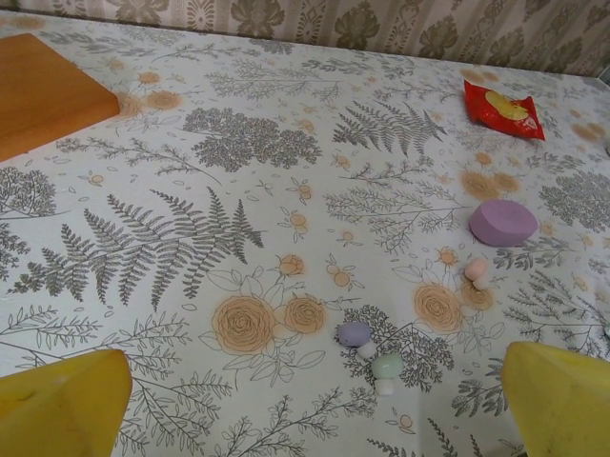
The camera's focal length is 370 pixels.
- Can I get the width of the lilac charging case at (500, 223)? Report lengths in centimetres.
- The lilac charging case at (500, 223): about 6.0 centimetres.
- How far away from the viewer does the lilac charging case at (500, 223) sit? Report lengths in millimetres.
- Roughly 326 millimetres.
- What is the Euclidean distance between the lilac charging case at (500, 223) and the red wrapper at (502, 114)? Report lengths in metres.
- Somewhere around 0.213 metres.
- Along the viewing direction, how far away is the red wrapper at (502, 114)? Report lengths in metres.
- About 0.467 metres.
